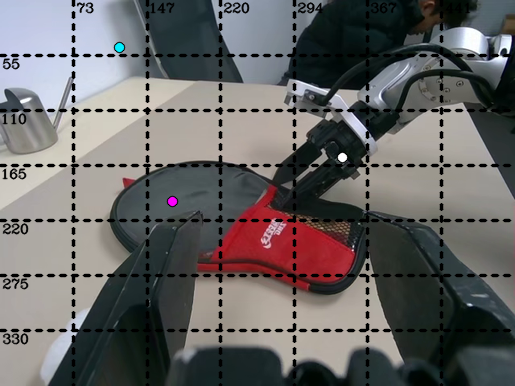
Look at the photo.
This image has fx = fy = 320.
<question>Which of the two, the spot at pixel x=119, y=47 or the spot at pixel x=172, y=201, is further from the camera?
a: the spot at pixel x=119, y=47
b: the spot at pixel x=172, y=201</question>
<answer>a</answer>
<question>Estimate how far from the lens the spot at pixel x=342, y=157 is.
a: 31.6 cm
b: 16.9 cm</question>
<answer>a</answer>
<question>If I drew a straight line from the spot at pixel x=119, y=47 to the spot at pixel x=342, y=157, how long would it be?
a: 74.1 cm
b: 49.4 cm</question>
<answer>a</answer>
